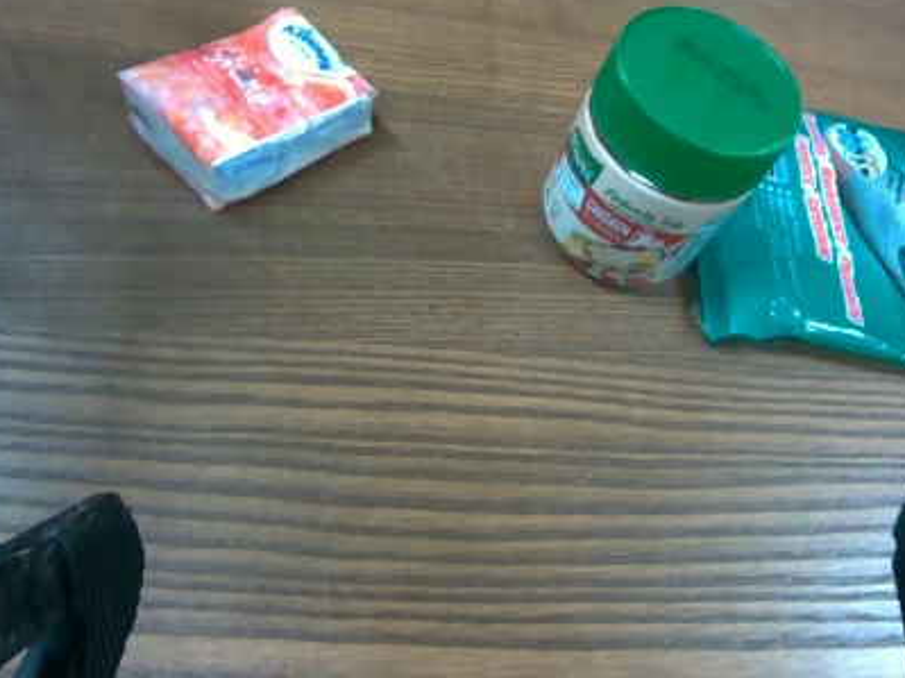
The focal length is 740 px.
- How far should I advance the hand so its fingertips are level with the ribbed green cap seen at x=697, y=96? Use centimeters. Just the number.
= 16.0
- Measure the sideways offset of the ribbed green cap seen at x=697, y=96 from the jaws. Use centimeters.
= right 5.6
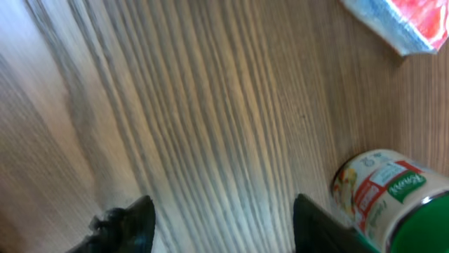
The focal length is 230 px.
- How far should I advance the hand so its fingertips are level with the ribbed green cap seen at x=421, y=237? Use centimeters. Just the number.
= 1.1
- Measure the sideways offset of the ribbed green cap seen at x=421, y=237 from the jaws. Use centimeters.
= right 10.5
